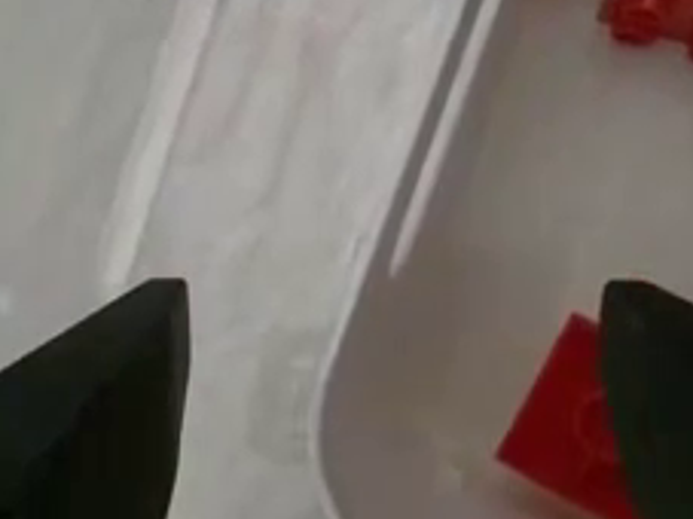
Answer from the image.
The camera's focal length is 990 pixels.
Relative to pixel [22, 453], how far back does pixel [206, 29] sit? About 16.8 centimetres.
From this vantage point, how far off is pixel [322, 349]? About 23.0 centimetres.
Between pixel [261, 346] and pixel [691, 19], which is nearer the lens? Pixel [691, 19].
How far into the scene is pixel [627, 123], counting from the camera? About 22.2 centimetres.
If I'm looking through this camera, how far away is pixel [685, 96]? About 22.0 centimetres.
